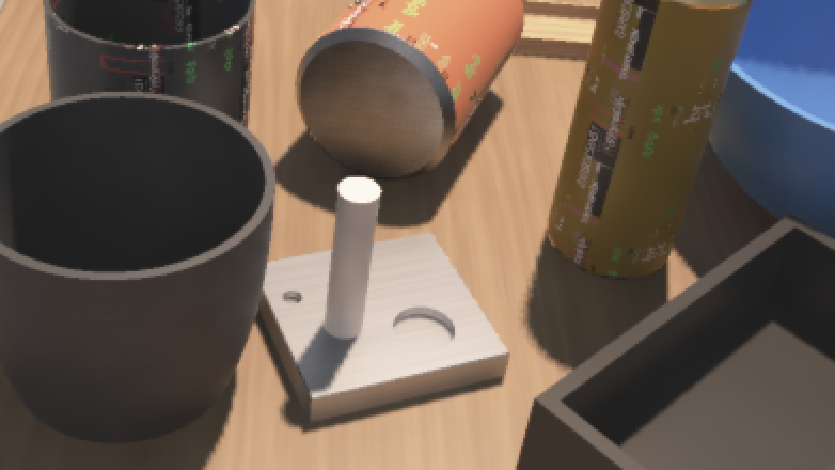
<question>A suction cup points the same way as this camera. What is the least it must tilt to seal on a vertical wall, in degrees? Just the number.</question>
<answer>39</answer>
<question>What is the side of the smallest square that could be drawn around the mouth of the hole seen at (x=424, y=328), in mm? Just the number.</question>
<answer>23</answer>
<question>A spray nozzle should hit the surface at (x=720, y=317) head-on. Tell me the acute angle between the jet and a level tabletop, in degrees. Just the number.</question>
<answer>1</answer>
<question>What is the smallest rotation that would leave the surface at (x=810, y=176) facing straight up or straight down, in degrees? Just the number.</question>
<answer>75</answer>
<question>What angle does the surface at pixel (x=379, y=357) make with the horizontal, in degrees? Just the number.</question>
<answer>0</answer>
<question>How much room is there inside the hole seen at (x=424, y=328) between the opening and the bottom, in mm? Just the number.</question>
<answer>4</answer>
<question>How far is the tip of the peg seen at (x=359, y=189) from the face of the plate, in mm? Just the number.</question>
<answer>62</answer>
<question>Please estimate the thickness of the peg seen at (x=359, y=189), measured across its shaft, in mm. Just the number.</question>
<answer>14</answer>
